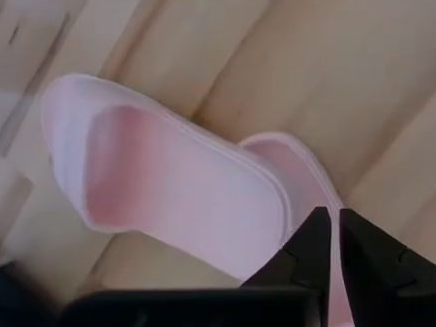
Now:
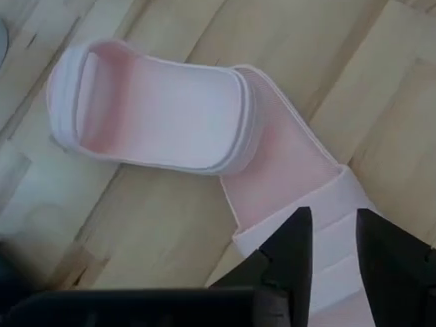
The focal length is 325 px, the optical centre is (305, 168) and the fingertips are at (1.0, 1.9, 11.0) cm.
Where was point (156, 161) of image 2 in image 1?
[167, 240]
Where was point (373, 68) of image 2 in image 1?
[427, 147]
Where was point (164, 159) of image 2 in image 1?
[177, 242]
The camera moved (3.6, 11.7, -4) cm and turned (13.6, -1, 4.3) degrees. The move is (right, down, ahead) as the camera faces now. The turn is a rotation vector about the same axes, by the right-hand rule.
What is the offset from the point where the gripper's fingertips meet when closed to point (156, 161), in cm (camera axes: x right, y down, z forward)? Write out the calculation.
Match in image 1: (167, 240)
Lens distortion: small
Corrected for the turn = (167, 240) rotated by (-13.6, 1, -4.3) degrees = (171, 337)
Shift in y = 337 − 161 = 176 px
Pixels from centre = 337 − 168 = 169 px
Depth = (focal length × move down − pixels from centre × move ahead) ÷ shift = (325 × 11.7 − 169 × (-4)) ÷ 176 = (3802.5 − (-676)) ÷ 176 = 4478.5 ÷ 176 = 25.4 cm
Right of the camera = (x − centre x) × depth ÷ focal length = (156 − 305) × 25.4 ÷ 325 = -11.6 cm
Down from the camera = (y − centre y) × depth ÷ focal length = (161 − 168) × 25.4 ÷ 325 = -0.5 cm
Offset = (right, down, depth) − fingertips = (-11.6, -0.5, 25.4) − (1.0, 1.9, 11.0) = (-12.6, -2.4, 14.4) cm
Would closing now pinch that exact spot? no
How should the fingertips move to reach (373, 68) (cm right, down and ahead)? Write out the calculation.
Match in image 1: (427, 147)
Lens distortion: small
Corrected for the turn = (427, 147) rotated by (-13.6, 1, -4.3) degrees = (436, 215)
Shift in y = 215 − 68 = 147 px
Pixels from centre = 215 − 168 = 47 px
Depth = (focal length × move down − pixels from centre × move ahead) ÷ shift = (325 × 11.7 − 47 × (-4)) ÷ 147 = (3802.5 − (-188)) ÷ 147 = 3990.5 ÷ 147 = 27.1 cm
Right of the camera = (x − centre x) × depth ÷ focal length = (373 − 305) × 27.1 ÷ 325 = 5.7 cm
Down from the camera = (y − centre y) × depth ÷ focal length = (68 − 168) × 27.1 ÷ 325 = -8.3 cm
Offset = (right, down, depth) − fingertips = (5.7, -8.3, 27.1) − (1.0, 1.9, 11.0) = (4.7, -10.2, 16.1) cm
Would closing now pinch that exact spot? no
